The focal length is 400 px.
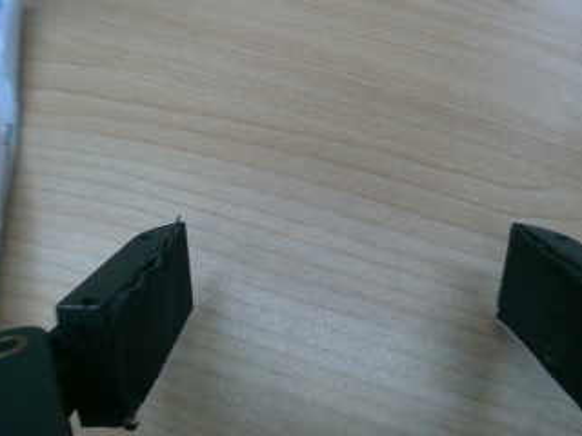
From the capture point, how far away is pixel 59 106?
0.142m

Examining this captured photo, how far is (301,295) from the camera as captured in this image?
0.355 feet

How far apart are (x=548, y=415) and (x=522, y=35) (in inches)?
5.44

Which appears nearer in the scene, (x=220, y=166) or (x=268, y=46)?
(x=220, y=166)

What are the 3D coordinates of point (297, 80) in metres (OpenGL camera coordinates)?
(0.003, 0.050, -0.144)

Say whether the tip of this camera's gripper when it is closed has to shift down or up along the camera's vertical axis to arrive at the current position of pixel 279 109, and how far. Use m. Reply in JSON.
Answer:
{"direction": "up", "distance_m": 0.044}

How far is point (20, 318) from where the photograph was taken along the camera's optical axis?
108mm

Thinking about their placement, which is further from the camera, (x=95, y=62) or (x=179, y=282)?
(x=95, y=62)

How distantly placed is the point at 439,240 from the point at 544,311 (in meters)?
0.042

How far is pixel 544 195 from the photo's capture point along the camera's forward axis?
0.120 meters

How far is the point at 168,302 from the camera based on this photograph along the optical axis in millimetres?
80

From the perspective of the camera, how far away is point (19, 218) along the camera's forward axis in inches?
4.79

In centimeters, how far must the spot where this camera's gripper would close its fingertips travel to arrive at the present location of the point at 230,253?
3.2

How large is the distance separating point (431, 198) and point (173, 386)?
8.9cm

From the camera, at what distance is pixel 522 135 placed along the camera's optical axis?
0.427 feet

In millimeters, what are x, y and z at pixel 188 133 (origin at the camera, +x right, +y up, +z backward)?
(-34, 28, -134)

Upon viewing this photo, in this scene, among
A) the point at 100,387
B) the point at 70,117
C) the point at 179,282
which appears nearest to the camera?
the point at 100,387

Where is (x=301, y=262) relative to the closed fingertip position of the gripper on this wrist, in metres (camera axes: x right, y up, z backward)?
(-0.011, -0.006, -0.001)

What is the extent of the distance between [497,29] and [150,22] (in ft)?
0.458

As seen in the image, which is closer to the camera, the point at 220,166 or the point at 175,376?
the point at 175,376

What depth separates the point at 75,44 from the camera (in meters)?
0.156

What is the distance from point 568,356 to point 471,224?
53 mm

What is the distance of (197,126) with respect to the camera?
0.136 m

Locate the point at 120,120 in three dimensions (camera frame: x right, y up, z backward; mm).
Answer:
(-58, 33, -138)

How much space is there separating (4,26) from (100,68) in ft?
0.108

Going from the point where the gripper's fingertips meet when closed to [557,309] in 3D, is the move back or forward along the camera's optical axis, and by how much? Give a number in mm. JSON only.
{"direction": "back", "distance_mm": 41}

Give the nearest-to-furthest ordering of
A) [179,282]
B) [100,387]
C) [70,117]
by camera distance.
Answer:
1. [100,387]
2. [179,282]
3. [70,117]
